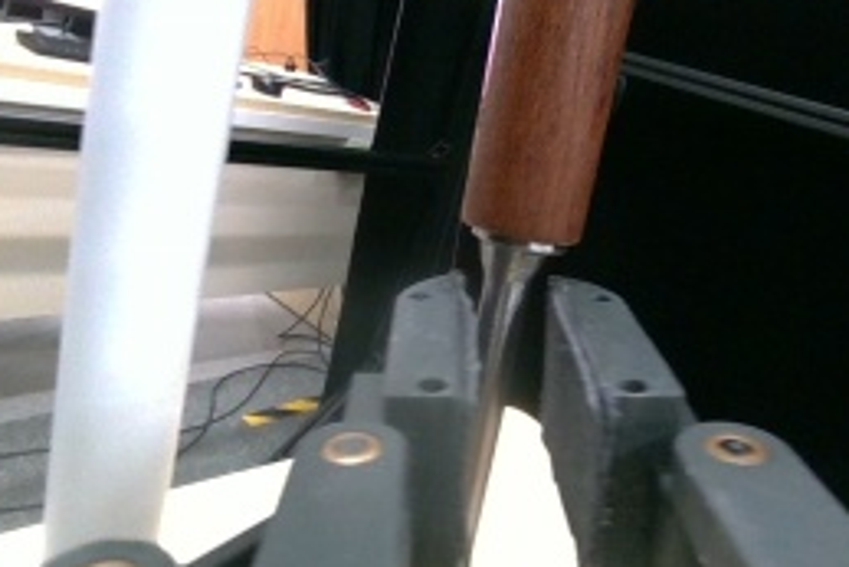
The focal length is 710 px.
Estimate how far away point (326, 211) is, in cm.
184.0
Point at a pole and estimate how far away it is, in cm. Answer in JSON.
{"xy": [149, 227], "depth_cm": 9.5}
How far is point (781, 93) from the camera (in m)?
1.145
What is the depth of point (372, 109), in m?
1.827
